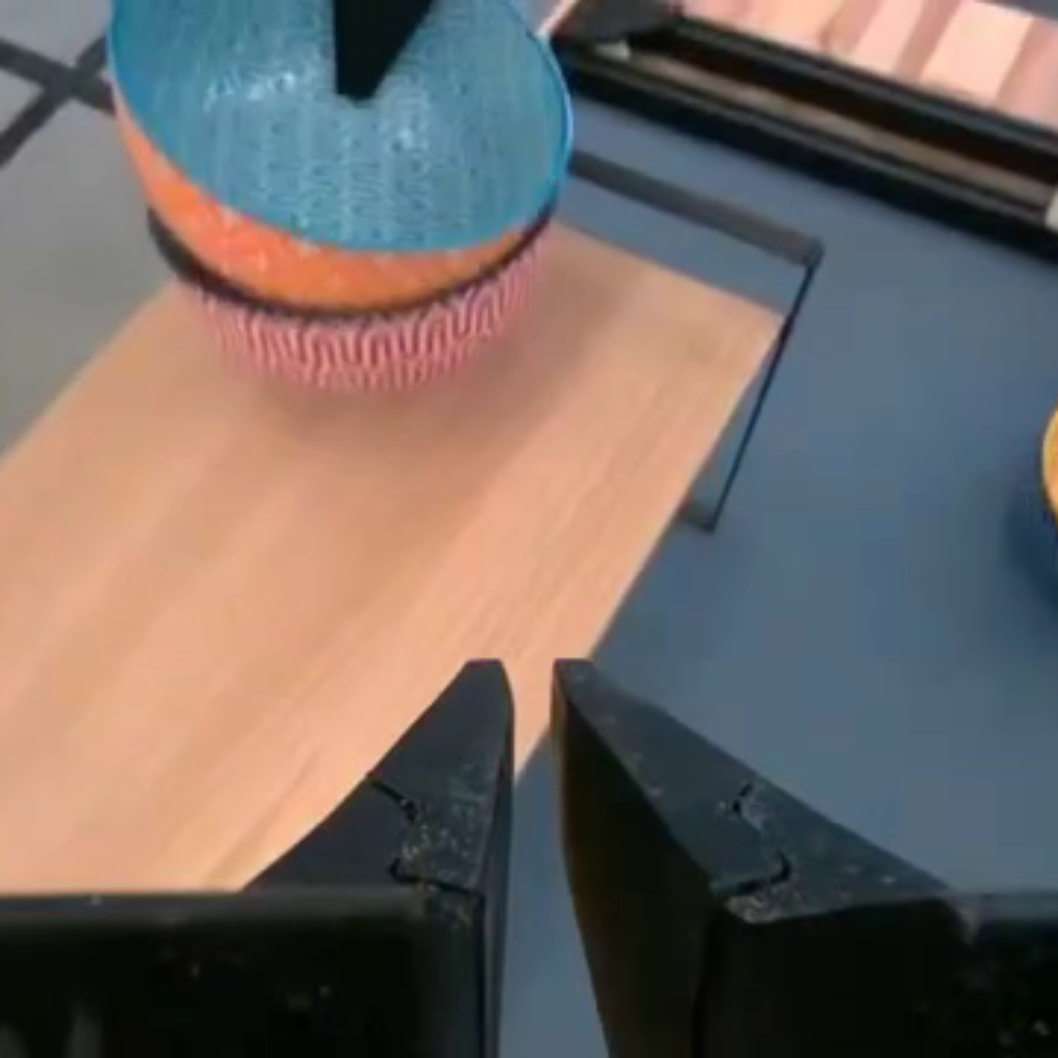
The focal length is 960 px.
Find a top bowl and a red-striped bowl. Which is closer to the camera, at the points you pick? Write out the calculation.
Top bowl: pixel (415, 171), depth ≈ 28.7 cm
Red-striped bowl: pixel (351, 351), depth ≈ 25.9 cm
Compare the depths: 25.9 < 28.7
Answer: red-striped bowl
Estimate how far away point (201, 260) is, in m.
0.263
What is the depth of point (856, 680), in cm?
41.9
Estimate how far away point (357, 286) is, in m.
0.247
